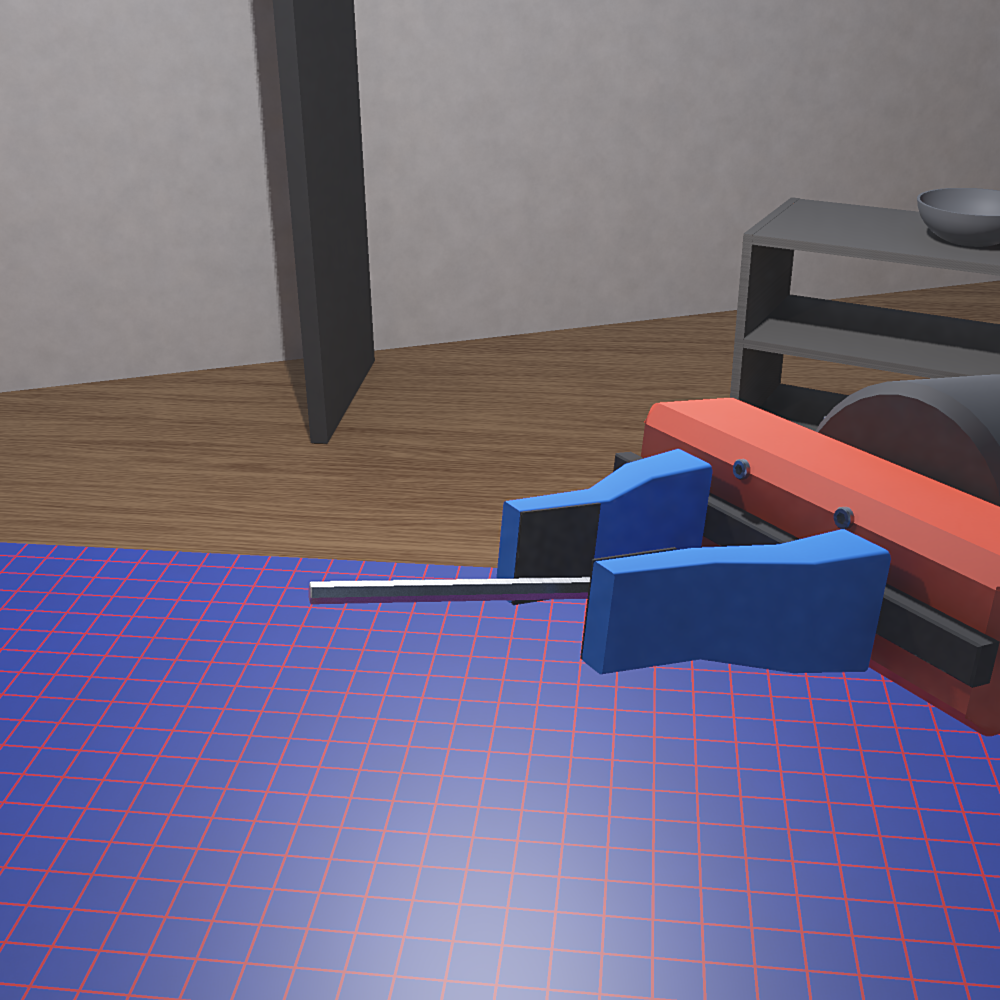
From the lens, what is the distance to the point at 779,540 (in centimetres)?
28.0

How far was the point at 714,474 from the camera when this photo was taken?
0.31 metres

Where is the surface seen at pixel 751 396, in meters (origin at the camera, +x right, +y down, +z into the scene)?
(0.344, -0.142, 1.697)

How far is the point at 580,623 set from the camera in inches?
28.09

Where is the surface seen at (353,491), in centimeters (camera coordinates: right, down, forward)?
(-29.0, -1.7, 245.6)

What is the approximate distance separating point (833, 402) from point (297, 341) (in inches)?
65.76

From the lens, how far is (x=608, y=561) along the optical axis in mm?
241

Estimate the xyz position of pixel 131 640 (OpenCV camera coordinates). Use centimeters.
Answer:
(-20.9, 8.0, 70.2)

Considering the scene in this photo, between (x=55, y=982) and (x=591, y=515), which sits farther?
(x=55, y=982)

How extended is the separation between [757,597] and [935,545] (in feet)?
0.13

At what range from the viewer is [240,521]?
234.8 centimetres

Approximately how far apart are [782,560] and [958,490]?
5.9 cm

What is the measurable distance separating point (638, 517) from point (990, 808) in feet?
1.22

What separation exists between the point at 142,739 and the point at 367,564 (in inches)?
7.79

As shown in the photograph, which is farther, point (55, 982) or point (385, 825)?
point (385, 825)

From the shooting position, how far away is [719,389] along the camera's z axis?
9.550ft

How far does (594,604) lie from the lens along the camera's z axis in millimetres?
242

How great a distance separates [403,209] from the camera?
3023 millimetres

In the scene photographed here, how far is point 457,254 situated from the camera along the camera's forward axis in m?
3.11

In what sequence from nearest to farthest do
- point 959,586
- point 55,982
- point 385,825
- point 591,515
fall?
point 959,586 < point 591,515 < point 55,982 < point 385,825

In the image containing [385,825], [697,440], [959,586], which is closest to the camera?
[959,586]

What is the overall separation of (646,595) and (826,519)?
0.188ft
